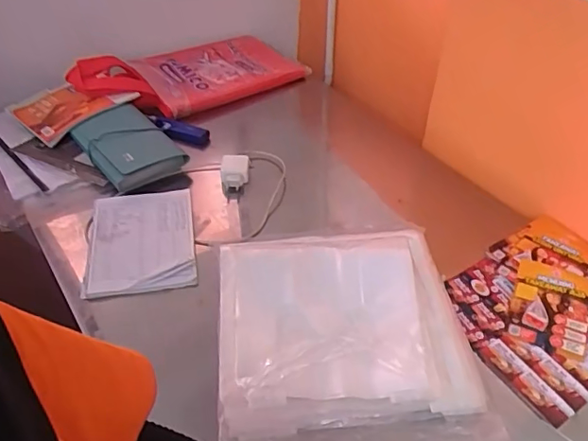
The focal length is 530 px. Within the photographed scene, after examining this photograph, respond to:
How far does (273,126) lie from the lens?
4.004 feet

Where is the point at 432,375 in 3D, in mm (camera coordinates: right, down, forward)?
(167, 187, 640)

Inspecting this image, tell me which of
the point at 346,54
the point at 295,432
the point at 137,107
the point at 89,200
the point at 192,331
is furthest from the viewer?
the point at 346,54

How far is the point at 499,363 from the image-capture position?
0.697 meters

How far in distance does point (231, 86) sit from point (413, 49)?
1.562 ft

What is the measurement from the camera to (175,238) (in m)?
0.845

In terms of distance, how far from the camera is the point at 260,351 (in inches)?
25.75

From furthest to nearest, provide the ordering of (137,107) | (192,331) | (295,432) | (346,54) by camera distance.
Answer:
(346,54) → (137,107) → (192,331) → (295,432)

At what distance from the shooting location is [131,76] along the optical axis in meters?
1.169

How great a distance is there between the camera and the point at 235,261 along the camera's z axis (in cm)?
77.1

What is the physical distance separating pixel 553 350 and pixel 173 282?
54.2 centimetres

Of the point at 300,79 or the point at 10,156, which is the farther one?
the point at 300,79

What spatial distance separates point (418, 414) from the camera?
2.075 feet

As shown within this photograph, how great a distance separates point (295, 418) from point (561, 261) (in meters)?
0.483

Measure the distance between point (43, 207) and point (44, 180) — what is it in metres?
0.064

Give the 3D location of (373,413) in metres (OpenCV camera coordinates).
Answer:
(0.096, 0.230, 0.634)

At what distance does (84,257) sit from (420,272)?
0.520m

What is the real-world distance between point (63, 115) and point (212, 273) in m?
0.529

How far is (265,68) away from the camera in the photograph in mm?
1249

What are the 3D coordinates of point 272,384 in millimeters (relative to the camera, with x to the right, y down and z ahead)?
(-25, 194, 627)

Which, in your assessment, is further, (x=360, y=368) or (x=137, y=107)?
(x=137, y=107)

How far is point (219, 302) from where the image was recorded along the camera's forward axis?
0.745 m
